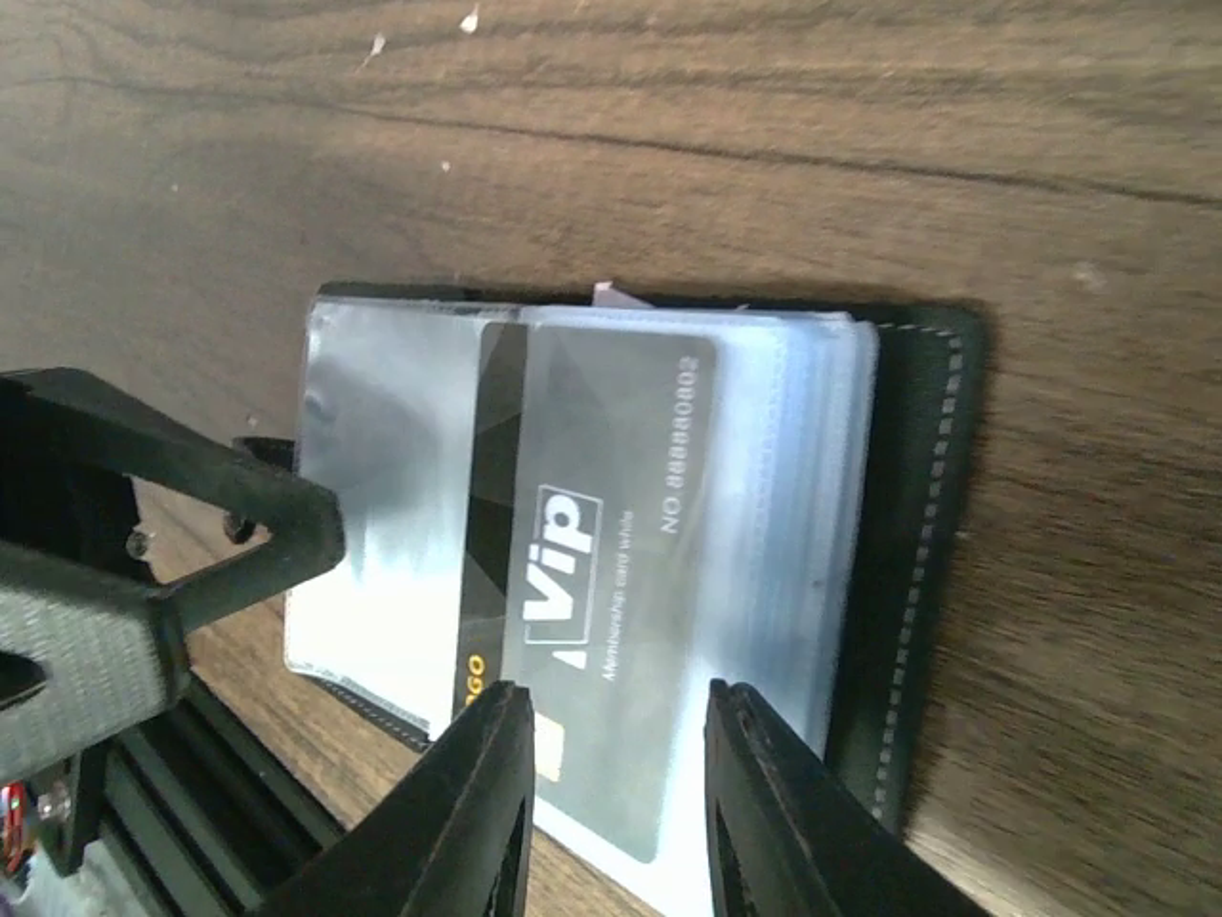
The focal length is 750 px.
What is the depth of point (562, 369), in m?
0.132
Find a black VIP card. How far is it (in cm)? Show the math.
Position in the image: (617, 402)
Endpoints: (583, 823), (624, 334)
Apparent size = √((624 − 583)² + (823 − 334)²) = 491 px
Real size ≈ 8.6 cm
Distance from the camera = focal length × real size ÷ apparent size = 750 × 8.6 ÷ 491 = 13.1 cm
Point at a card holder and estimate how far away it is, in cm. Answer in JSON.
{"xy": [930, 342], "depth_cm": 10.2}
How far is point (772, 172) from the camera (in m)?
0.119
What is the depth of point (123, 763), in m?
0.282
